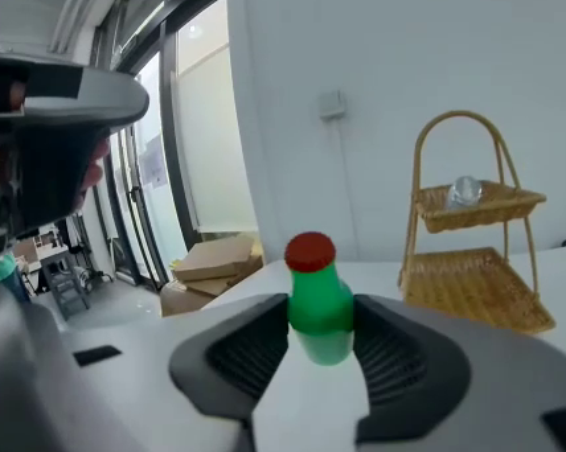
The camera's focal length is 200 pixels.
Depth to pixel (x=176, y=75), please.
131.1 cm
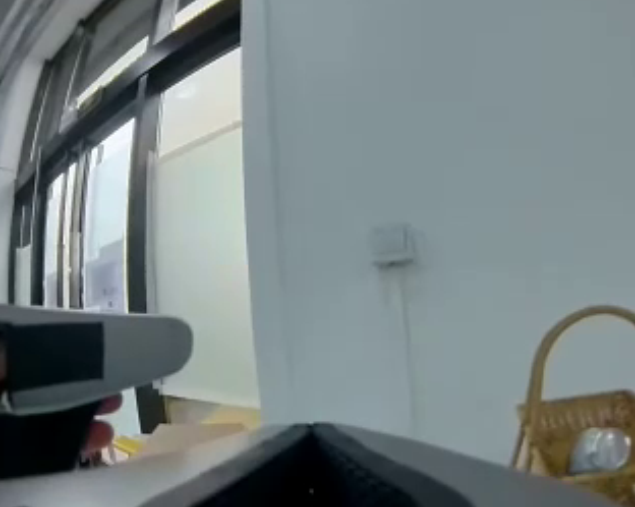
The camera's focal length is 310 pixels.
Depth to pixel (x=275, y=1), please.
90.0 cm
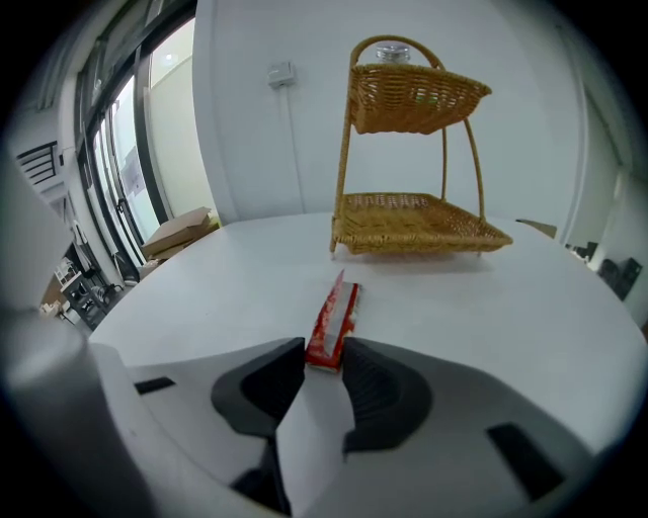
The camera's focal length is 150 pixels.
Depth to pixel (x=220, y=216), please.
57.1 cm
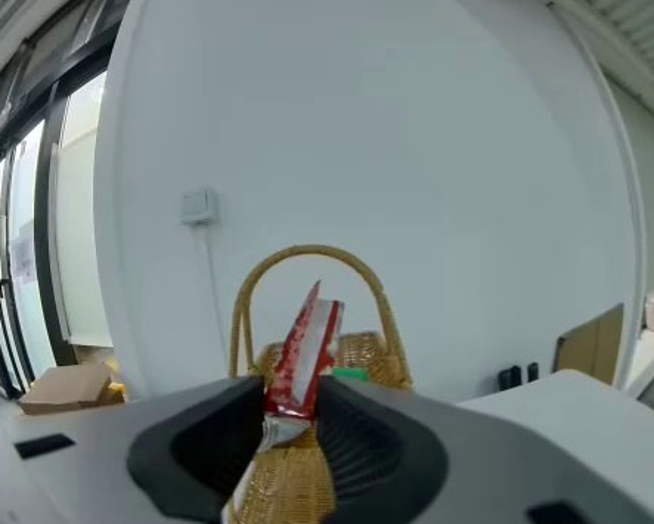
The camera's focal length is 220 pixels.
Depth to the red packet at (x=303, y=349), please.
11.7 cm
